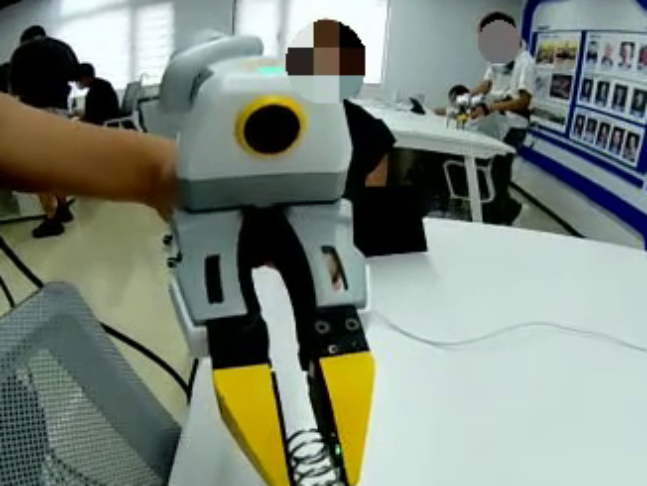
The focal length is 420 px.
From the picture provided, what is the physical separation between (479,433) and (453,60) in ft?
14.987

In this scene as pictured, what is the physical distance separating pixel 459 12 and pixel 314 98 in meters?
4.753

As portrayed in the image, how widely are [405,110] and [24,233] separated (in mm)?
3267

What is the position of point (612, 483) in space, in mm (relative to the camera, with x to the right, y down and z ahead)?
(262, 199, 261)

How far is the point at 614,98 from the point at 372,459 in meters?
3.418

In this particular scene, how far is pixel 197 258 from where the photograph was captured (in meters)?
0.168

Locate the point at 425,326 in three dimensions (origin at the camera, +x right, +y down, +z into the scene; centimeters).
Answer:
(12.1, 9.7, 47.8)

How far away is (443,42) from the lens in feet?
13.303

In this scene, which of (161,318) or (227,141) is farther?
(161,318)

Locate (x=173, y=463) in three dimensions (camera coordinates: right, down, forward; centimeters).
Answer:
(-13.1, 18.1, 30.3)

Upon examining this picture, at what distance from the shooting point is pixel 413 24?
4.000 m

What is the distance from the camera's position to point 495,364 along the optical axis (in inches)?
16.41

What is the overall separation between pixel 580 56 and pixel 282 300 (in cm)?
379.0

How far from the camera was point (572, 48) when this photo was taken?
3.049 m

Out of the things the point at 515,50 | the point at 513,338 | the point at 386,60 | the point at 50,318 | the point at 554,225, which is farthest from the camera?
the point at 386,60

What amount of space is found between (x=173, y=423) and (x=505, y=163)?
2.584 meters

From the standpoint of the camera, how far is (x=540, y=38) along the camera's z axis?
359.0 cm

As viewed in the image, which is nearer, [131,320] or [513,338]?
[513,338]

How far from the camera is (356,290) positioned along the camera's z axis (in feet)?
0.549

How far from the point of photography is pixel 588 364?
16.56 inches

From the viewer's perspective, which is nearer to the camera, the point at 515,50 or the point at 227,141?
the point at 227,141

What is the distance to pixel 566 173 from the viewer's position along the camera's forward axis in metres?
3.308

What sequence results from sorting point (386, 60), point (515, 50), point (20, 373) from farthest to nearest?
1. point (386, 60)
2. point (515, 50)
3. point (20, 373)
